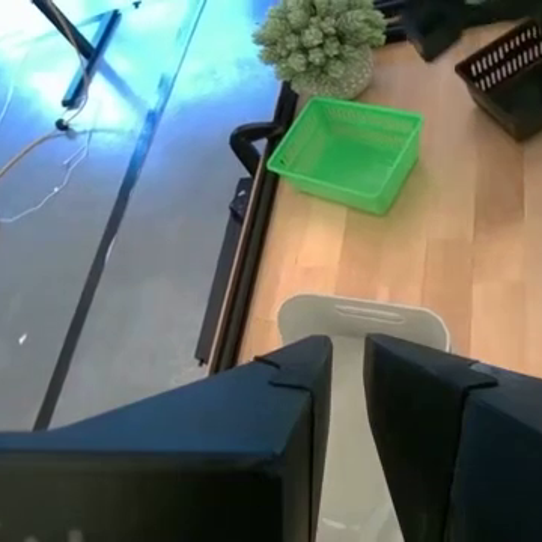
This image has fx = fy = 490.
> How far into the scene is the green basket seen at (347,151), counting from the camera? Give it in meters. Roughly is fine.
I'd say 0.63 meters.
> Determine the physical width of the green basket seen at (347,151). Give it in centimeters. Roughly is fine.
Probably around 16 centimeters.
